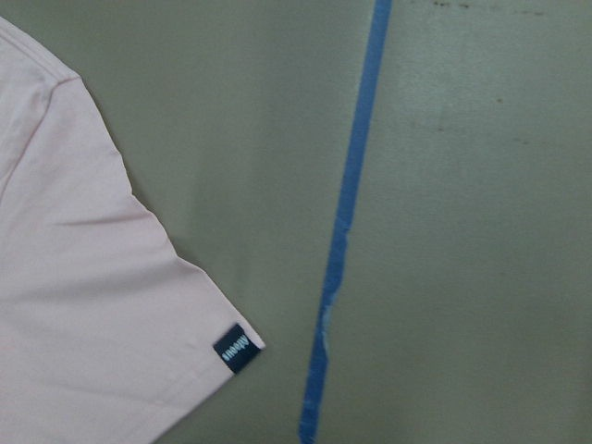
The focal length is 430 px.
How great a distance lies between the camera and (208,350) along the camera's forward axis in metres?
0.24

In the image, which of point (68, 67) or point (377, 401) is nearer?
point (377, 401)

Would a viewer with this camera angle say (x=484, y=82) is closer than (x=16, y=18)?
Yes

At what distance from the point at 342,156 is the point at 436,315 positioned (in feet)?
0.34

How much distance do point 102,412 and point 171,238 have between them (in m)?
0.11

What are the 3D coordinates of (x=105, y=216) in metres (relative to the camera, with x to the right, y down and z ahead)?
(-0.117, -0.002, 0.262)

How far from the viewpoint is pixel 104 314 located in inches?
9.93

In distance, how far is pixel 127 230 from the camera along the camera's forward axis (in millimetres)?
259

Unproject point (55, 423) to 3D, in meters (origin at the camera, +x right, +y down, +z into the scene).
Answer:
(-0.139, 0.116, 0.245)

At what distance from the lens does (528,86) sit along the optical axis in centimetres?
24.7

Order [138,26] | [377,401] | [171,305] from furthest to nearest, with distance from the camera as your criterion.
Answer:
1. [138,26]
2. [171,305]
3. [377,401]

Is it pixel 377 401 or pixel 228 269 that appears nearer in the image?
pixel 377 401

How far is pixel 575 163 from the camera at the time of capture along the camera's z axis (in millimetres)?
237

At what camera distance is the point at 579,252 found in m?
0.23

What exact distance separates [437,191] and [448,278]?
4.9 cm

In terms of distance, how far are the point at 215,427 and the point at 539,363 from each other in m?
0.18

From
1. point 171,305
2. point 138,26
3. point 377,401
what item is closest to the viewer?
point 377,401

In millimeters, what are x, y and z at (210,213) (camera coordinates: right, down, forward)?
(-52, -4, 256)

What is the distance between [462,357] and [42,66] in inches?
12.45

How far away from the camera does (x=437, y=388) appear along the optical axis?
0.23m

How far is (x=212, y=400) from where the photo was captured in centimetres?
23.8

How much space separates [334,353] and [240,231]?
8.7 cm

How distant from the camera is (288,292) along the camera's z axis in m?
0.24
